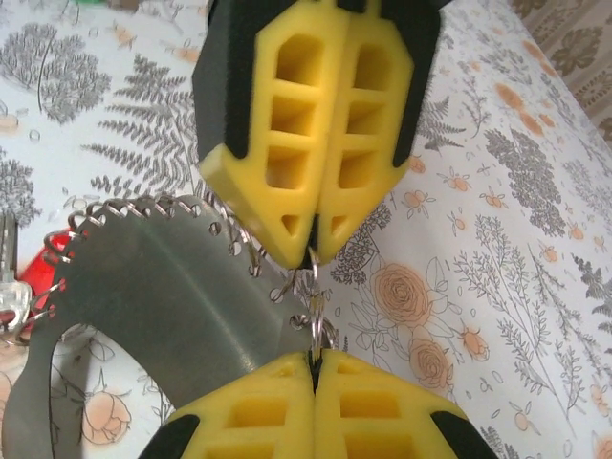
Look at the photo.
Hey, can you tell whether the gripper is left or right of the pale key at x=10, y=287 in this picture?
right
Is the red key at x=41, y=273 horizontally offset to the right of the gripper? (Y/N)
N
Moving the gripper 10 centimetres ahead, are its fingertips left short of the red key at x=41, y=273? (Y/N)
N
